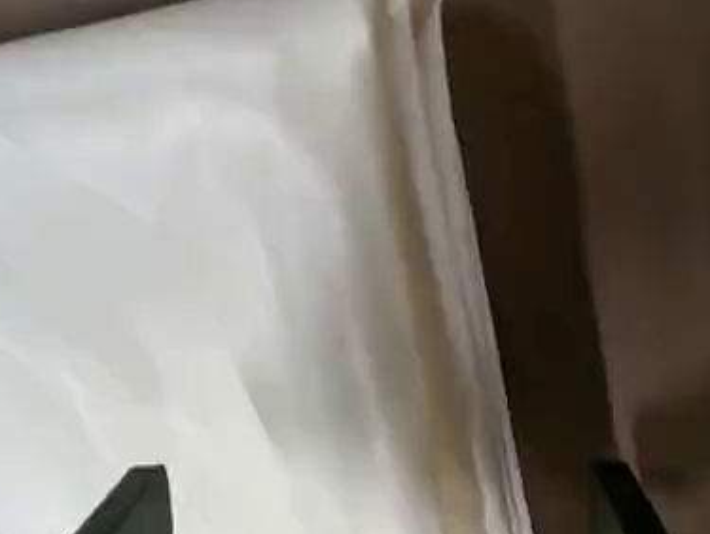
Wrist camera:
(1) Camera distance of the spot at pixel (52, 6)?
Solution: 0.166m
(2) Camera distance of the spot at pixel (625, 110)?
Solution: 0.124m
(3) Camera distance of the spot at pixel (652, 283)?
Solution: 0.133m
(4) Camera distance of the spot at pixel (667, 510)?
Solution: 0.151m
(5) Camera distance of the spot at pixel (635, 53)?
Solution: 0.119m
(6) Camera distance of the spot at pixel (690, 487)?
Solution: 0.147m
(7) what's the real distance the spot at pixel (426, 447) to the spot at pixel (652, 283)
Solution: 0.056m
